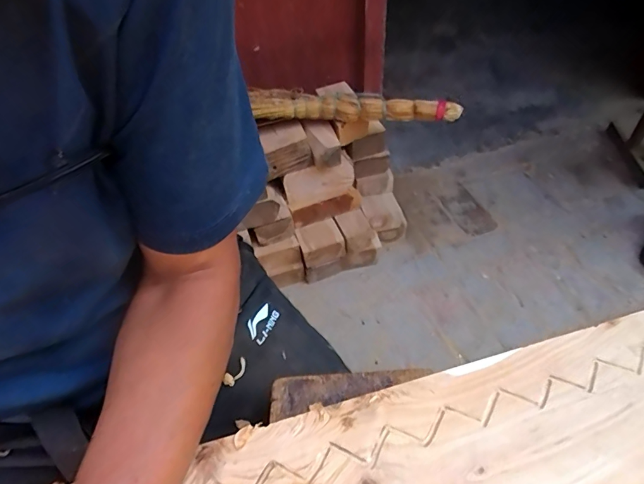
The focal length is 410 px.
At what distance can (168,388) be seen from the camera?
27.1 centimetres

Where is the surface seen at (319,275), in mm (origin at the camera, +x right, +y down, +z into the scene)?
(-8, 89, 1102)

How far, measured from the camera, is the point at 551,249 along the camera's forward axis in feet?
3.86

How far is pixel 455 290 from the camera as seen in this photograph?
3.614 ft

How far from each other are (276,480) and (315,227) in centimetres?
82.6

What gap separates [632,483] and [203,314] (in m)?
0.31

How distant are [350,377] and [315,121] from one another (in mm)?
733

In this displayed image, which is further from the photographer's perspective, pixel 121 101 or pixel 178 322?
pixel 178 322

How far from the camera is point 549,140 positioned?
1401mm

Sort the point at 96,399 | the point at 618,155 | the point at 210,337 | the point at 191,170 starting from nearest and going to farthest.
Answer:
the point at 191,170 < the point at 210,337 < the point at 96,399 < the point at 618,155

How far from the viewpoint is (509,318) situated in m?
1.05

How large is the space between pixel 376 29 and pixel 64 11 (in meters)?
1.00

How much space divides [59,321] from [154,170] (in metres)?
0.12

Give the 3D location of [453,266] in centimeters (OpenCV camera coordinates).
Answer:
(36.8, 6.8, 114.6)

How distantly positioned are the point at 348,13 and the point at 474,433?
101.3cm

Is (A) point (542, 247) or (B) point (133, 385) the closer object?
(B) point (133, 385)

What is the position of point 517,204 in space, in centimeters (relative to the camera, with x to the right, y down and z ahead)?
(60.9, -11.6, 128.2)

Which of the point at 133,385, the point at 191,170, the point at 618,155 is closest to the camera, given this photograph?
the point at 191,170

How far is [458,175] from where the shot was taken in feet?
4.43

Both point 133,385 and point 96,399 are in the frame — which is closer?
point 133,385

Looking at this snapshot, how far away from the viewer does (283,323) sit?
46.8cm

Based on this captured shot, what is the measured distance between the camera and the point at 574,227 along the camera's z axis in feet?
4.01

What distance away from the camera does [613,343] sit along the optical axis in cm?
33.4
